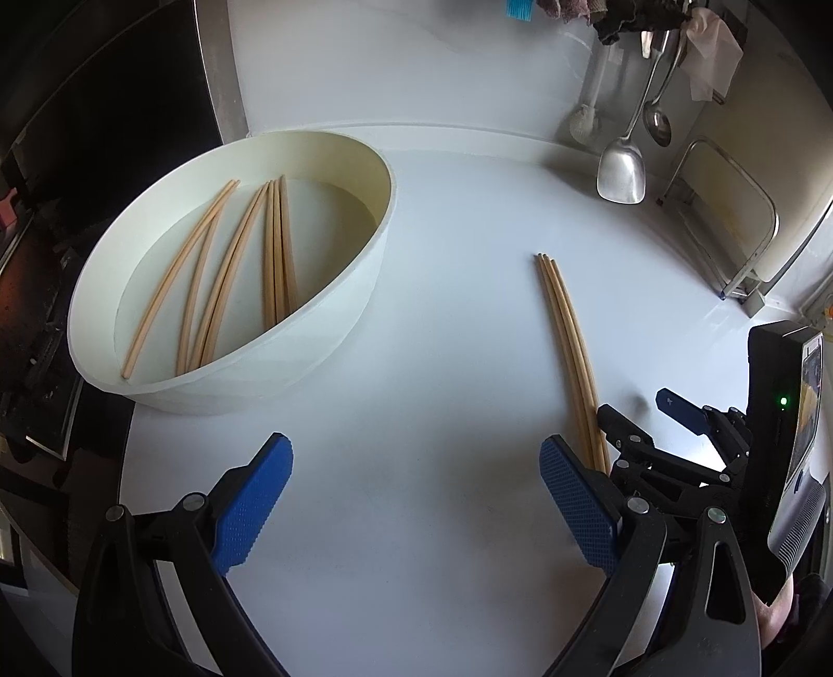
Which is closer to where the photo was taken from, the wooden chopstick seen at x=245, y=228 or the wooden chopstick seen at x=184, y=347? The wooden chopstick seen at x=184, y=347
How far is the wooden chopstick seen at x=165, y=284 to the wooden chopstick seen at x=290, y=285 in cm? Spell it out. Thirteen centimetres
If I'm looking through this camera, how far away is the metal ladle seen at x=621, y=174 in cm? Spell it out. Thirty-two centimetres
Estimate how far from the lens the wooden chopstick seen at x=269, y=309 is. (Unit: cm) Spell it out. Twenty centimetres
